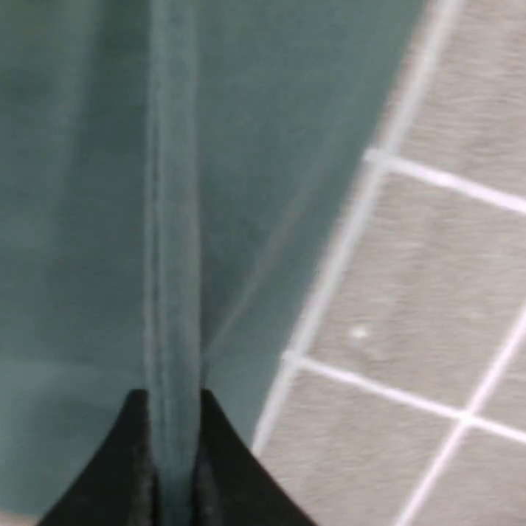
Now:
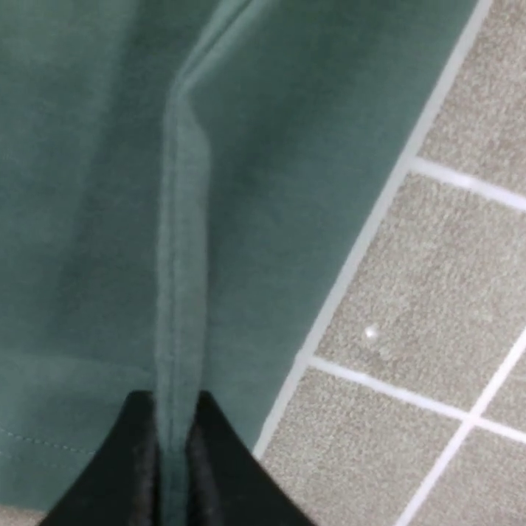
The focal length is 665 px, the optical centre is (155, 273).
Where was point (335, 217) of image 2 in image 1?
[319, 217]
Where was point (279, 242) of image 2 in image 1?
[264, 243]
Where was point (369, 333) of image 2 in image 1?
[358, 333]
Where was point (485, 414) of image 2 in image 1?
[479, 412]
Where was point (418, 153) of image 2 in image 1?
[394, 151]
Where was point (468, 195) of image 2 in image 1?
[450, 193]
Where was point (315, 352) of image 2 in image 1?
[305, 353]
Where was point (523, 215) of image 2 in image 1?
[506, 212]
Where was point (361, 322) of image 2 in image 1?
[348, 323]
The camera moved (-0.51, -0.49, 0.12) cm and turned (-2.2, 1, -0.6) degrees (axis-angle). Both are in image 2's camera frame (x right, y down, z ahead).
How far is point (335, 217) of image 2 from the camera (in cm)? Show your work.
In image 1: (319, 217)
Lens distortion: small
Without the rotation = (319, 217) rotated by (2.2, -1, 0.6) degrees = (308, 193)
Disparity in x = 308 - 335 = -27 px
Pixels from centre = 308 - 155 = 153 px
Depth = (focal length · move right - pixels from centre · move ahead) / disparity = (665 · (-0.51) - 153 · 0.12) / (-27) = (-339.15 - 18.36) / (-27) = -357.51 / (-27) = 13.2 cm
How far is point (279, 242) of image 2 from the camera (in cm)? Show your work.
In image 1: (264, 243)
Lens distortion: small
Without the rotation = (264, 243) rotated by (2.2, -1, 0.6) degrees = (253, 219)
Disparity in x = 253 - 279 = -26 px
Pixels from centre = 253 - 155 = 98 px
Depth = (focal length · move right - pixels from centre · move ahead) / disparity = (665 · (-0.51) - 98 · 0.12) / (-26) = (-339.15 - 11.76) / (-26) = -350.91 / (-26) = 13.5 cm
